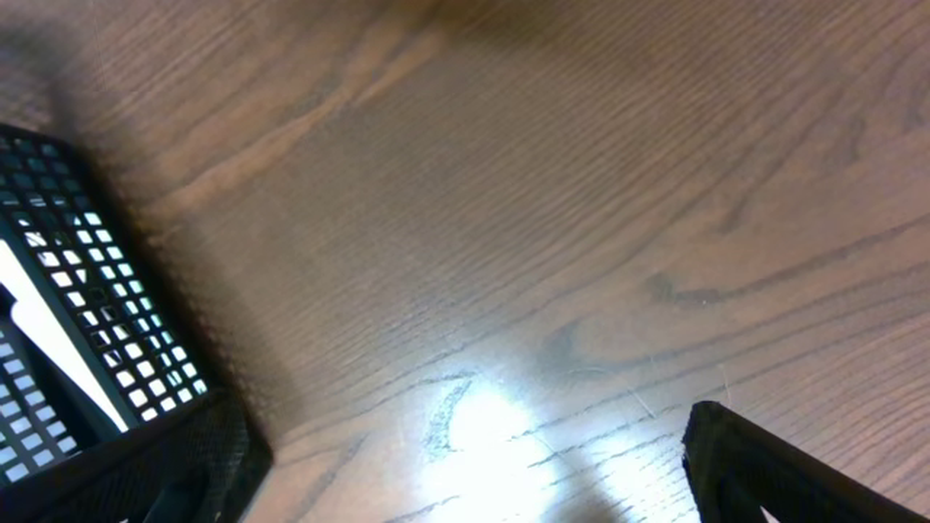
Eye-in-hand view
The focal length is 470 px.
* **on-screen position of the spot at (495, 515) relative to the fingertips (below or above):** below
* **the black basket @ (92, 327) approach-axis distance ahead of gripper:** 0.131 metres
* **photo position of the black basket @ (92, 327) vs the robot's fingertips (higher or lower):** higher
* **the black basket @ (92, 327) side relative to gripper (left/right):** left
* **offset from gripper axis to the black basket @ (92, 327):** 0.191 metres to the left; 0.061 metres down
